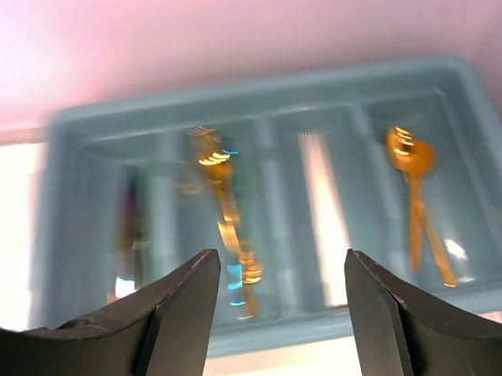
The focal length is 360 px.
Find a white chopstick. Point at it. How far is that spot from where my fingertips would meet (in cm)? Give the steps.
Where the fingertips would meet: at (280, 257), depth ≈ 14.9 cm
White chopstick: at (324, 219), depth ≈ 44.9 cm
Ahead = object depth - fingertip depth = 44.9 - 14.9 = 30.0 cm
Right of the fingertips ≈ 5.6 cm
Down from the fingertips ≈ -0.6 cm
Straight-line distance = √(ahead² + right² + down²) = √(30.0² + 5.6² + (-0.6)²) = 30.5 cm
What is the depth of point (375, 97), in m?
0.456
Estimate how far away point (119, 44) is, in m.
0.416
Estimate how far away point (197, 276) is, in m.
0.115
